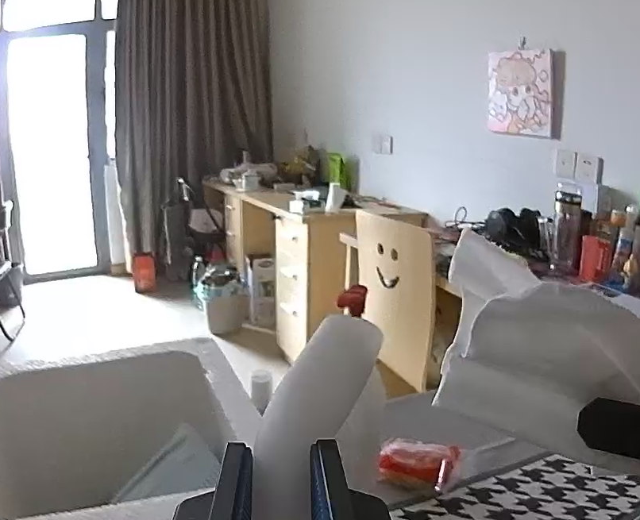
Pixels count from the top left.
Say which is nearer to the lens: the open white foam box seen at (83,516) or the spot at (41,397). the open white foam box seen at (83,516)
Of the spot at (311,284) and the sheet seen at (545,341), which sits deeper in the scene? the spot at (311,284)
Looking at this photo, what's the depth of the white foam tube seen at (314,413)? Give it in feet. 0.4 feet
